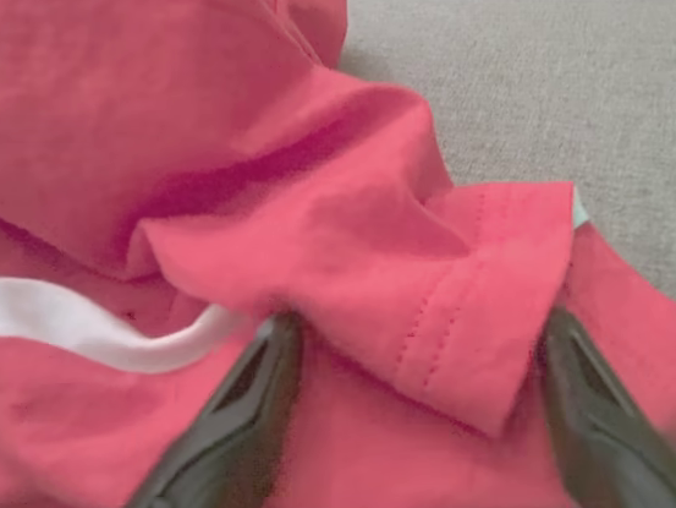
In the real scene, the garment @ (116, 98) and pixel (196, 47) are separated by 1.8 cm, point to point.
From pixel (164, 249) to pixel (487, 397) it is 6.7 cm.
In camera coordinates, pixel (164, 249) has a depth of 12.0 cm.
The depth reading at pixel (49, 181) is 12.5 cm.
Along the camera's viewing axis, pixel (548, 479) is 8.8 cm out.
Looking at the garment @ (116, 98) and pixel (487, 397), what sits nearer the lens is pixel (487, 397).
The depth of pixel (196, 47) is 12.4 cm.
